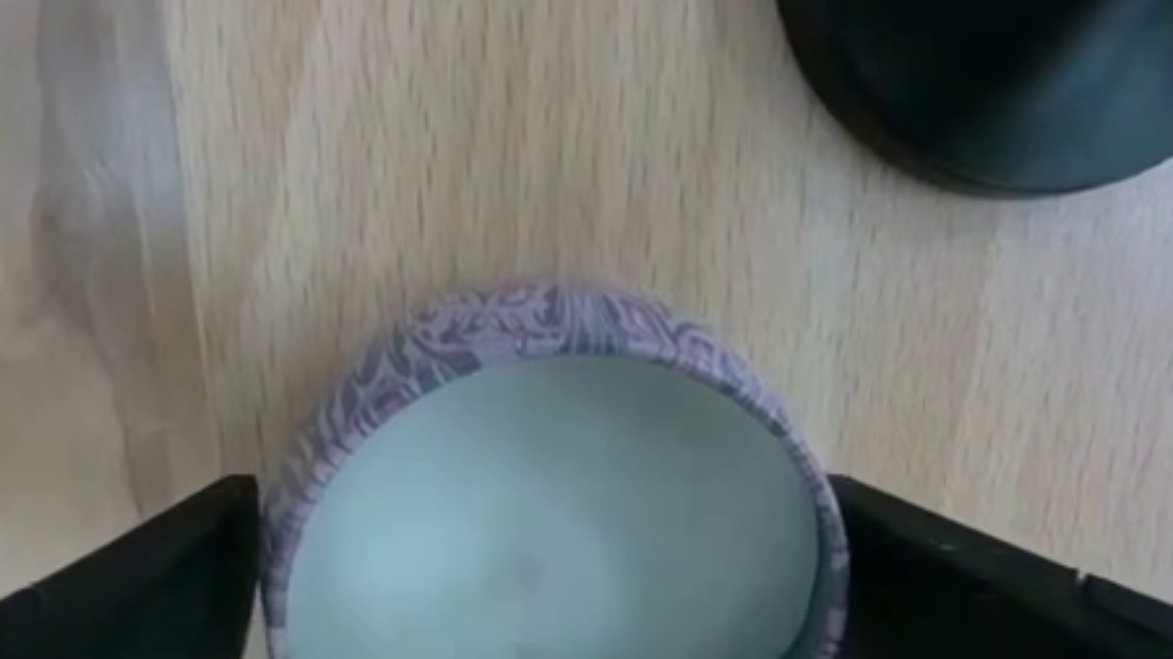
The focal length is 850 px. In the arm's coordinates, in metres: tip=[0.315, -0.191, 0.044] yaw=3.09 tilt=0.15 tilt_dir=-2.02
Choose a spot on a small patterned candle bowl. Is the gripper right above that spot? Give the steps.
Small patterned candle bowl: at (538, 561)
Spot straight below the gripper: (553, 524)
Gap right in the image ~ -0.003 m
Gap up in the image ~ 0.000 m
Image right, in the arm's axes = (cos(yaw), sin(yaw)) = (cos(3.09), sin(3.09)) = (-0.999, 0.052)
Image up, in the arm's axes = (-sin(yaw), cos(yaw)) = (-0.052, -0.999)
Move = gap right * image right + gap up * image up = -0.003 * (-0.999, 0.052) + 0.000 * (-0.052, -0.999) = (0.003, 0.000) m
Target = tip + move = (0.315, -0.191) + (0.003, 0.000) = (0.318, -0.191) m
Distance to move = sqrt(0.003**2 + 0.000**2) = 0.003 m
Lined up (within 0.02 m)? 0.003 < 0.02, so yes
